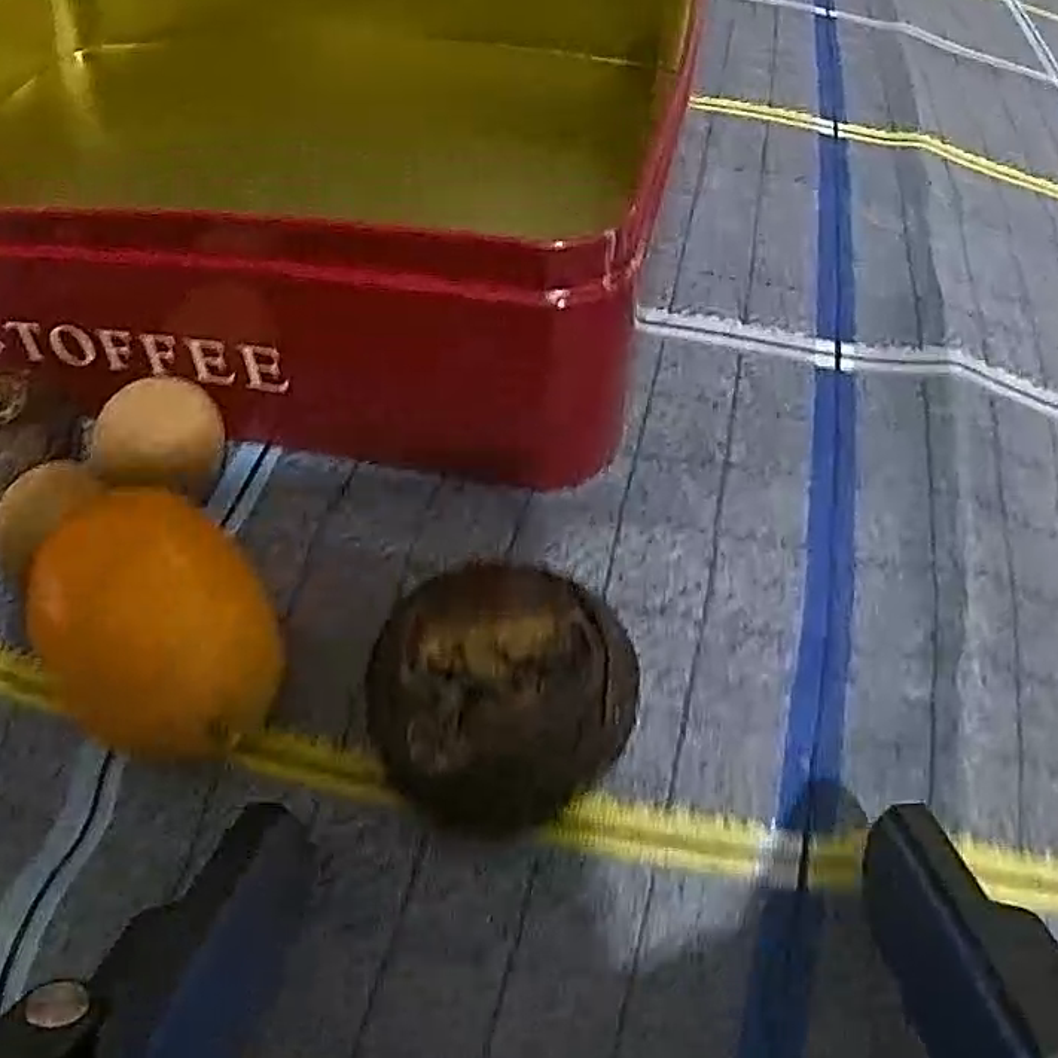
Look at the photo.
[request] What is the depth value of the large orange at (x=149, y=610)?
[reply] 10.8 centimeters
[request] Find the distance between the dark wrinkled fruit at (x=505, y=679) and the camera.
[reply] 11.3 centimeters
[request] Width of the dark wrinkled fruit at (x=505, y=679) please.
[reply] 3.5 centimeters
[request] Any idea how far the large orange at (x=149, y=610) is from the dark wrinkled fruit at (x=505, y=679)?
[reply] 4.7 centimeters
